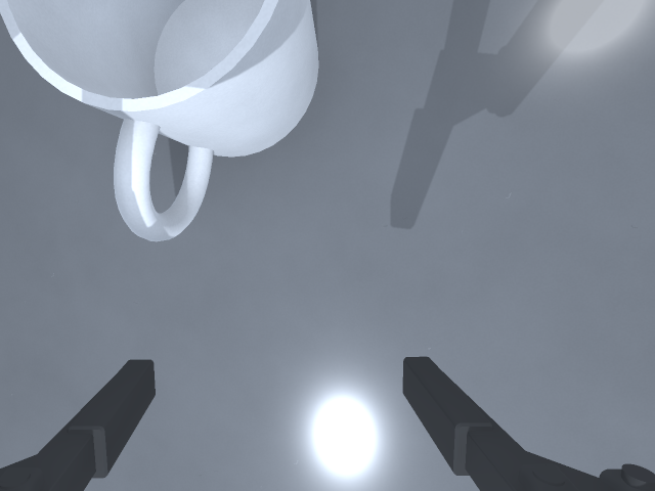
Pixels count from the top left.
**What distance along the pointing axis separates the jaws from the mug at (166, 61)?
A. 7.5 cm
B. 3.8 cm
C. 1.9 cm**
A

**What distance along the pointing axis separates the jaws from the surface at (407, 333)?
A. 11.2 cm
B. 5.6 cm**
B

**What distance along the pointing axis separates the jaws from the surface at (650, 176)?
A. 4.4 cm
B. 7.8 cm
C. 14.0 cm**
A

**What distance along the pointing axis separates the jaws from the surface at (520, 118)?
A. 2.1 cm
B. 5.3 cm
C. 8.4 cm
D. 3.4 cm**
B

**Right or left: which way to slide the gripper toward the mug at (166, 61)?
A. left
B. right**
A

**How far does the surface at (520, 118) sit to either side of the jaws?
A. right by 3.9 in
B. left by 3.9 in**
A

